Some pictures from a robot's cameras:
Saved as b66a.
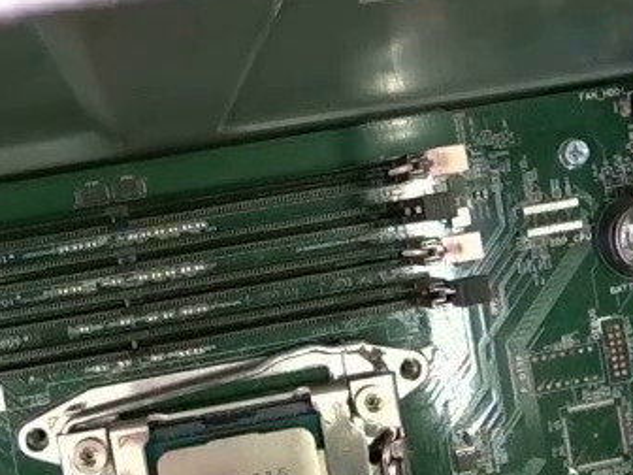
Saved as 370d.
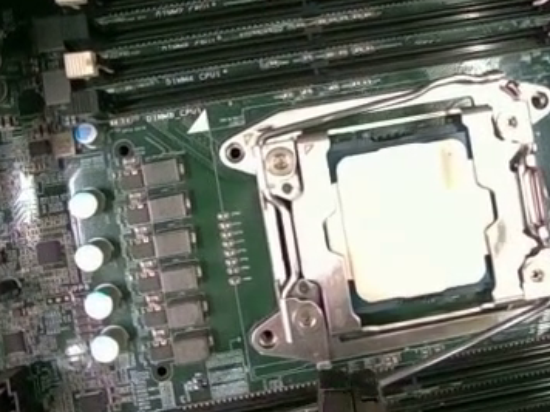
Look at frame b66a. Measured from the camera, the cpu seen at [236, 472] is 0.178 meters away.
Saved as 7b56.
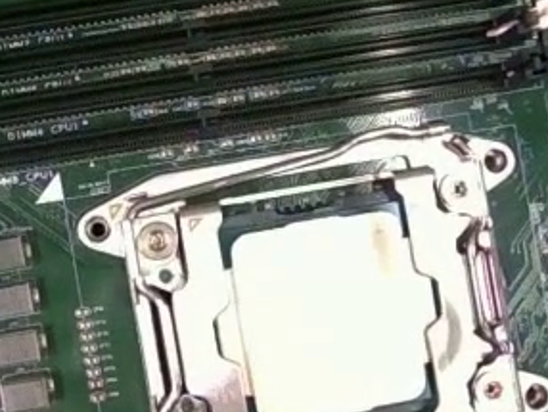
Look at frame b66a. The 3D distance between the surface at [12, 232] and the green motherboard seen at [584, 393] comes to 0.151 meters.
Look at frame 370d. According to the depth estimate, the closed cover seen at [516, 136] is 0.176 meters from the camera.
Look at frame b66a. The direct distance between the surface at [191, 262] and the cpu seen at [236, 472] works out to 0.051 meters.
